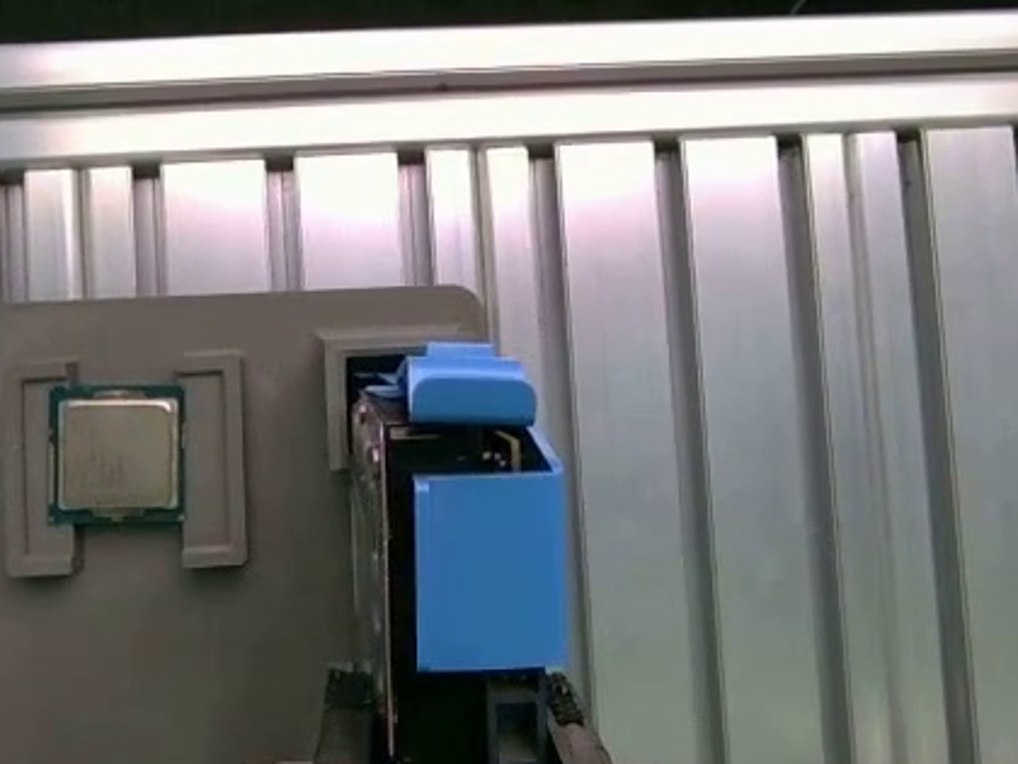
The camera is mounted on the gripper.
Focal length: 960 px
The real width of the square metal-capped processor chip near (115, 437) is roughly 1.4 inches.
